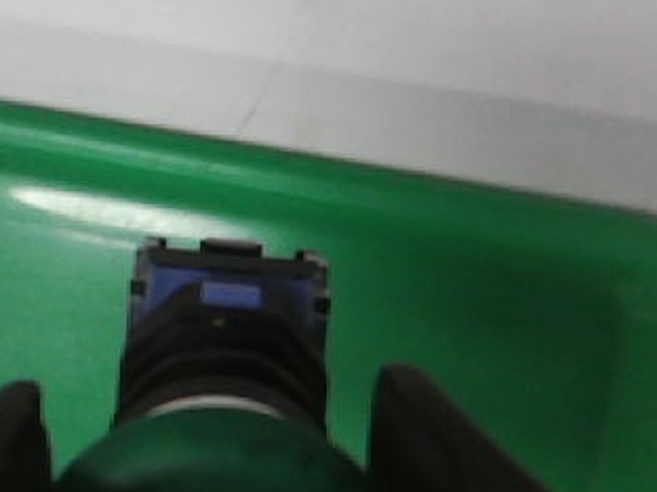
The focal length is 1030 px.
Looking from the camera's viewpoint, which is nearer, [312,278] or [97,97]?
[312,278]

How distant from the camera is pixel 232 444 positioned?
9.8cm

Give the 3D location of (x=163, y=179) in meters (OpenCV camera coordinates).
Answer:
(-0.045, -0.018, 0.279)

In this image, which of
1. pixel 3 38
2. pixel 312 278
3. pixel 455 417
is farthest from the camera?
pixel 3 38

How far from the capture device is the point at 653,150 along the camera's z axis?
0.296 m

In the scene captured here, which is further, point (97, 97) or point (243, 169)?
point (97, 97)

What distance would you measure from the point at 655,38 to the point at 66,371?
19.1 cm

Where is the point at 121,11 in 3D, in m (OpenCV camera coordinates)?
(-0.060, -0.068, 0.293)

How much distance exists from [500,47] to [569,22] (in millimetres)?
19

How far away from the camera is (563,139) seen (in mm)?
295

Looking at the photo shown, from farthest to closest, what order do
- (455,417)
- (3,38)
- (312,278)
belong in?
(3,38)
(312,278)
(455,417)

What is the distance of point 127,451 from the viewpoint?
98mm

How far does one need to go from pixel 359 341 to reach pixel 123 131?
0.090 m

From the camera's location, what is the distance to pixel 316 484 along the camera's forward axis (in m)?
0.098

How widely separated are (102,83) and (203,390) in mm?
194

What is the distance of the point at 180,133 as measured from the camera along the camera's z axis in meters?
0.280

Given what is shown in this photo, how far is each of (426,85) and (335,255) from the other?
54 millimetres

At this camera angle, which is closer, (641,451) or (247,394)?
(247,394)

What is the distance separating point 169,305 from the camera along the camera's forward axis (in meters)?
0.147

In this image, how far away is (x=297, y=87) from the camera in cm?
29.4

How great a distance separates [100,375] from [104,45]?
9.8 centimetres

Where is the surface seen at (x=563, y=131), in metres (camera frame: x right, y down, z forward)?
(0.064, -0.032, 0.295)

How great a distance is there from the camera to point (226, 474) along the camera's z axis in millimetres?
96
